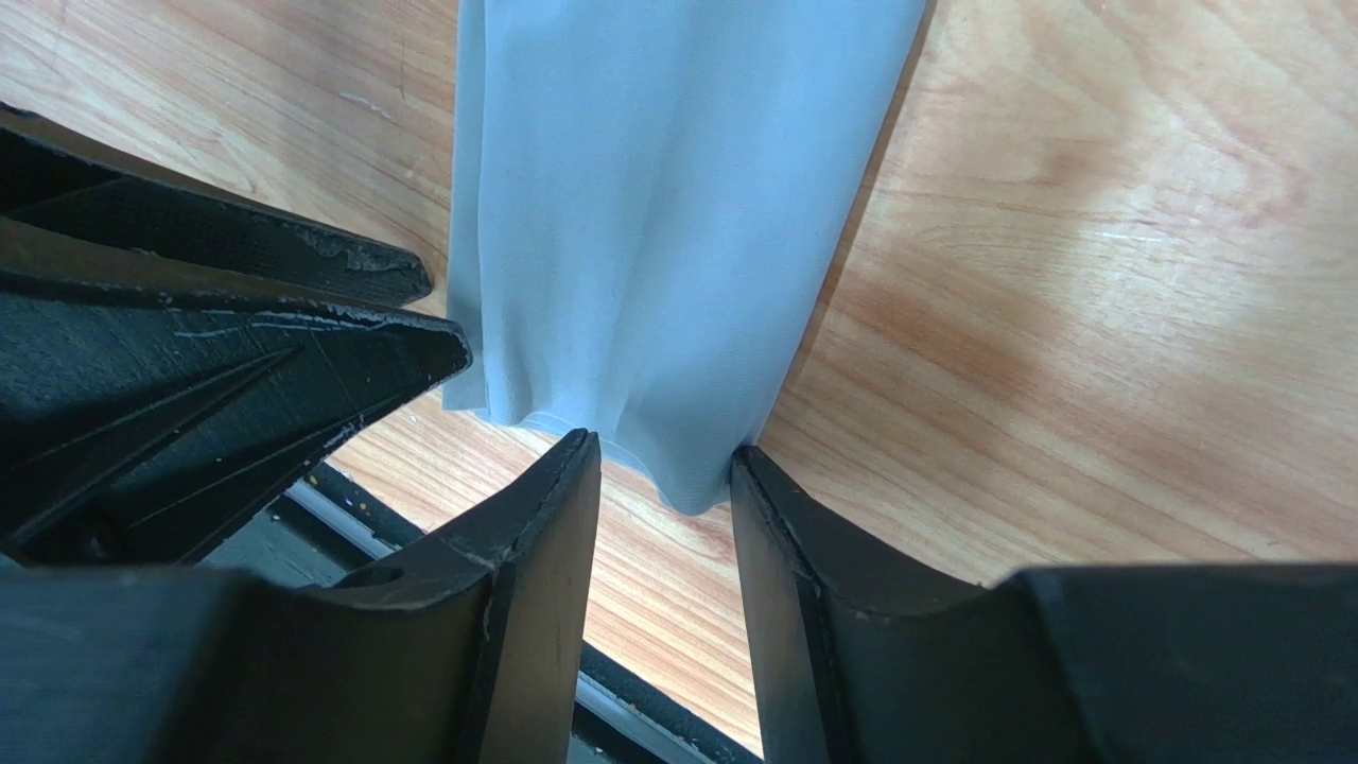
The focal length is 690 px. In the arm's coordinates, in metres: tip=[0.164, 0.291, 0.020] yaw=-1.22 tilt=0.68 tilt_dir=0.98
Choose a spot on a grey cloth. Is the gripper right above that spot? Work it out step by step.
Grey cloth: at (666, 123)
Going straight down, the gripper lands at: (676, 450)
Error right in the image ≈ -0.003 m
Error up in the image ≈ 0.069 m
Image right, in the arm's axes = (cos(yaw), sin(yaw)) = (cos(-1.22), sin(-1.22)) = (0.344, -0.939)
Image up, in the arm's axes = (-sin(yaw), cos(yaw)) = (0.939, 0.344)
Move = error right × image right + error up × image up = -0.003 × (0.344, -0.939) + 0.069 × (0.939, 0.344) = (0.064, 0.027) m
New position = tip + move = (0.164, 0.291) + (0.064, 0.027) = (0.228, 0.318) m
Distance to move = √(0.064² + 0.027²) = 0.069 m
Lined up (within 0.02 m)? 0.069 ≥ 0.02, so no
